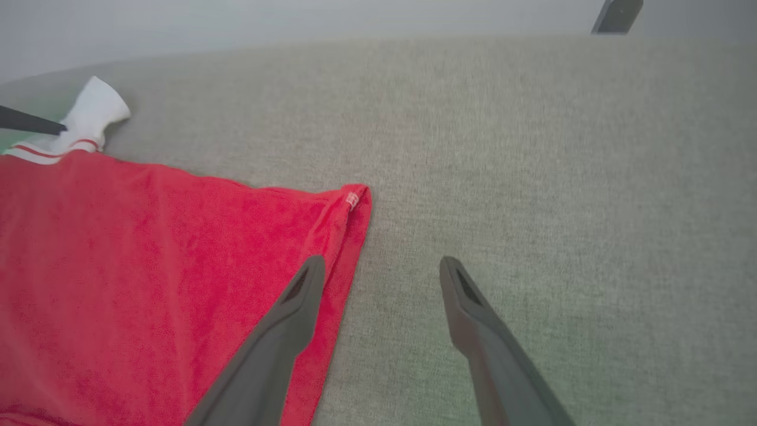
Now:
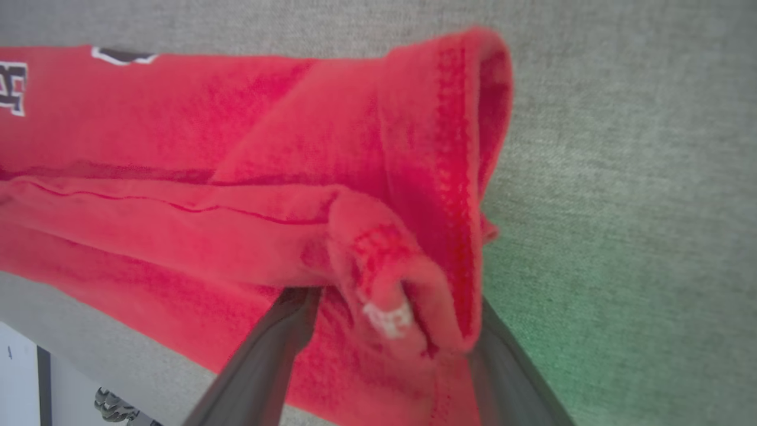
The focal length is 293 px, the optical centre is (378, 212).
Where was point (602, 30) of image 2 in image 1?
[367, 369]
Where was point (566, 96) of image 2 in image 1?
[350, 407]
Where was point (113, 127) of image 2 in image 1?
[75, 381]
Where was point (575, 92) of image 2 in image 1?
[354, 406]
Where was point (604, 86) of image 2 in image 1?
[368, 403]
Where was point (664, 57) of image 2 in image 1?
[398, 388]
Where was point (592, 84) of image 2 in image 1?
[363, 402]
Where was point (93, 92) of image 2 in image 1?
[67, 351]
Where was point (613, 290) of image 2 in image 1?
out of view
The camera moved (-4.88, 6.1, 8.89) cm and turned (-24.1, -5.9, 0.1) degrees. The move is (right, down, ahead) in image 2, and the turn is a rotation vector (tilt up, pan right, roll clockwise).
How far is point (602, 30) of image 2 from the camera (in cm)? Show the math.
In image 1: (367, 369)
Lens distortion: too large to triangulate
Depth ≈ 7.5 cm
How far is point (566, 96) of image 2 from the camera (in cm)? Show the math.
In image 1: (350, 407)
Lens distortion: small
Without the rotation = (350, 407) rotated by (24.1, 5.9, -0.1) degrees = (383, 261)
Disparity in x = 383 − 566 = -183 px
Pixels from centre = 383 − 378 = 5 px
Depth = (focal length × move right − pixels from centre × move ahead) / disparity = (293 × (-4.88) − 5 × 8.89) / (-183) = (-1429.84 − 44.45) / (-183) = -1474.29 / (-183) = 8.1 cm
